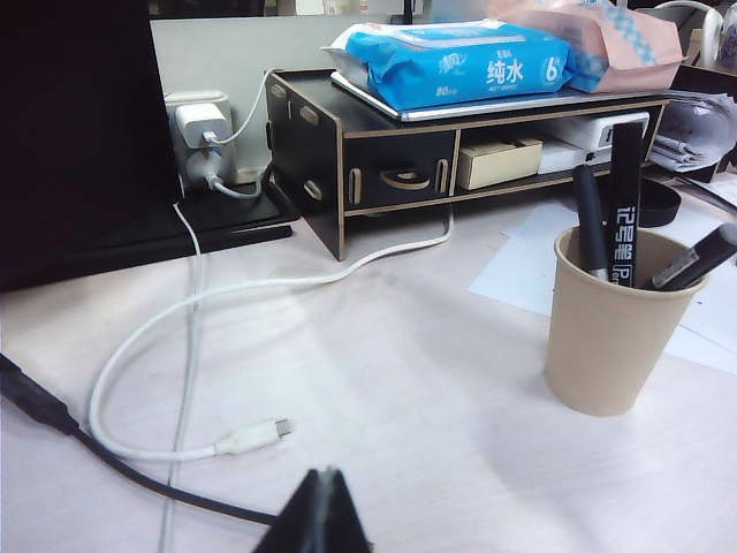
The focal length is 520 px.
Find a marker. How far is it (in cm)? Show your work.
Pixel: (715, 248)
Edges: (686, 250), (704, 274)
Size in the image = √((704 - 686)² + (274 - 250)²) = 30 px
True size ≈ 1.3 cm
Distance = focal length · true size / size in the image = 520 · 1.3 / 30 = 22.5 cm
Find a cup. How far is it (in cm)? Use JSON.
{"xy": [610, 328], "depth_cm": 26.7}
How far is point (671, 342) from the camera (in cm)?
36.5
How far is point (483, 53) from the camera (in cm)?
42.2
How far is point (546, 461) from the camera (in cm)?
27.6
